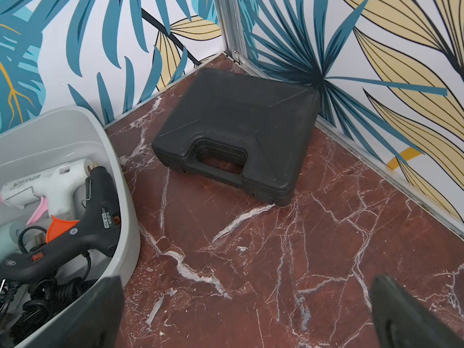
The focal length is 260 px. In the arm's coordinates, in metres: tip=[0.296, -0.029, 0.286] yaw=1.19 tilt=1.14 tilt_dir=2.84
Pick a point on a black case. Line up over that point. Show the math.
Black case: at (237, 129)
Spot straight below the gripper: (283, 341)
Gap right in the picture ≈ -0.046 m
Gap up in the picture ≈ 0.245 m
Picture right, in the arm's axes = (cos(yaw), sin(yaw)) = (cos(1.19), sin(1.19)) = (0.372, 0.928)
Picture up, in the arm's axes = (-sin(yaw), cos(yaw)) = (-0.928, 0.372)
Move = gap right × picture right + gap up × picture up = -0.046 × (0.372, 0.928) + 0.245 × (-0.928, 0.372) = (-0.244, 0.048) m
New position = tip + move = (0.296, -0.029) + (-0.244, 0.048) = (0.052, 0.019) m
Length of the move = √((-0.244)² + 0.048²) = 0.249 m
Lined up already (within 0.02 m)? 0.249 ≥ 0.02, so no
